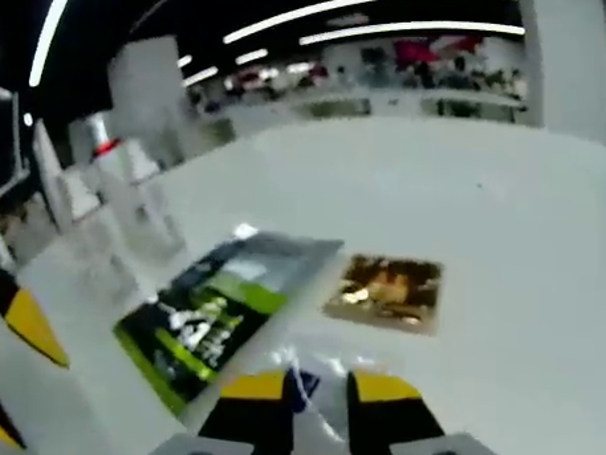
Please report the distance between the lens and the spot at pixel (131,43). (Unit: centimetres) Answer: Approx. 300.6 centimetres
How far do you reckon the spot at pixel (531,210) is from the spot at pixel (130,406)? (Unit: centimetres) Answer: Approx. 36.1 centimetres
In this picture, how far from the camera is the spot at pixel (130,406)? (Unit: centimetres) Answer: Approx. 11.6 centimetres
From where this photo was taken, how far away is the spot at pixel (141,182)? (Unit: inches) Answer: Approx. 8.8 inches
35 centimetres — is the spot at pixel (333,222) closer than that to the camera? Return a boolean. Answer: True
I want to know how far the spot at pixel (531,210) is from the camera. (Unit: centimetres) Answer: Approx. 21.2 centimetres
